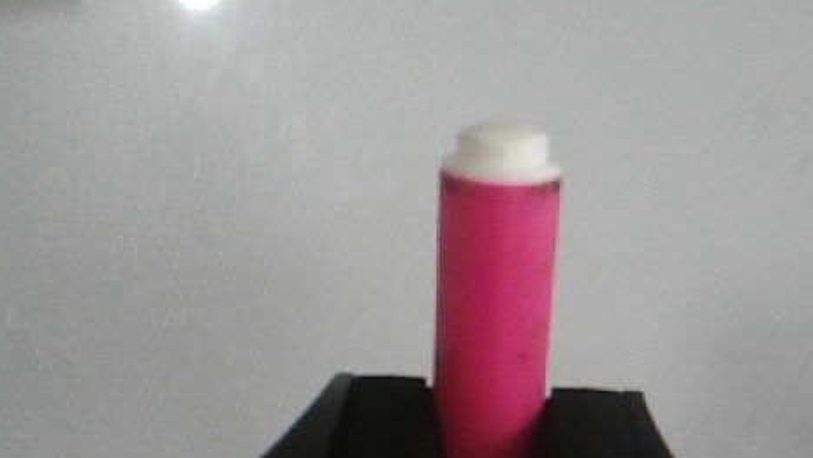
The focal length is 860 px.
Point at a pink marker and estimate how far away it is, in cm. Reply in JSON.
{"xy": [498, 206], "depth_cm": 9.5}
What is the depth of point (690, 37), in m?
0.241
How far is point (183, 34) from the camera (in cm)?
22.9
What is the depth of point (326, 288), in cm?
22.8
